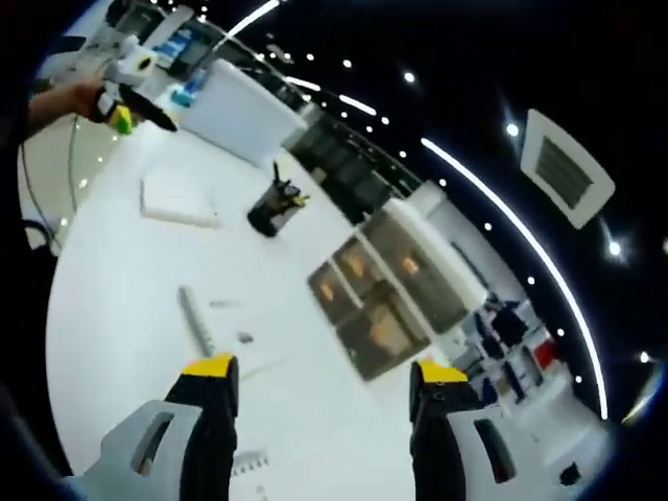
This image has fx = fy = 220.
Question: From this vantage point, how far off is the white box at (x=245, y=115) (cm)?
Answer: 55.8 centimeters

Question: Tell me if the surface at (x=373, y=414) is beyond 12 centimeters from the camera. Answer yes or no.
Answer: Yes

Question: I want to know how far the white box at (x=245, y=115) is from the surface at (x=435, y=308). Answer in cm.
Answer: 71.9 centimeters

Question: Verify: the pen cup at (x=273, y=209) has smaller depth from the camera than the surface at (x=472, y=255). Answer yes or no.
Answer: Yes

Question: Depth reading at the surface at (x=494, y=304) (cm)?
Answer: 375.1 centimeters

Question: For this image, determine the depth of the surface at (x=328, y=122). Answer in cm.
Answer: 511.4 centimeters

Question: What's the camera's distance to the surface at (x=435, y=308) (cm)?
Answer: 28.8 centimeters

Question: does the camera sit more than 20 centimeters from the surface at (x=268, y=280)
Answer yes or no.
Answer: Yes

